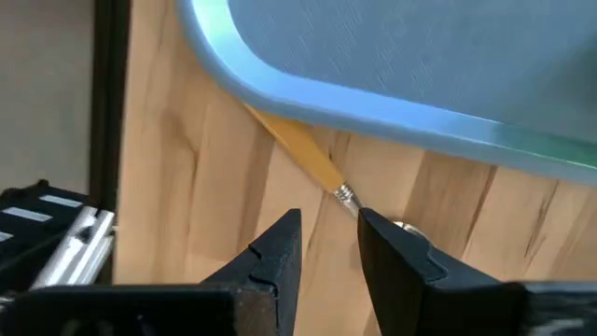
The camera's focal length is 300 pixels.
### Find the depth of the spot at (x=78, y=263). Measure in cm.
20.2 centimeters, roughly.

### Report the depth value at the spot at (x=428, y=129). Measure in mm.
Roughly 166 millimeters.

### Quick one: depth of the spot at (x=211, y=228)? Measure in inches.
Depth: 8.2 inches.

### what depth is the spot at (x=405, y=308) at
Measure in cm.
That's 6.8 centimeters.

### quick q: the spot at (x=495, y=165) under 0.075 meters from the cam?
no

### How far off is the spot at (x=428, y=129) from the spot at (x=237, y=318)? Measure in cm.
~15.6 centimeters

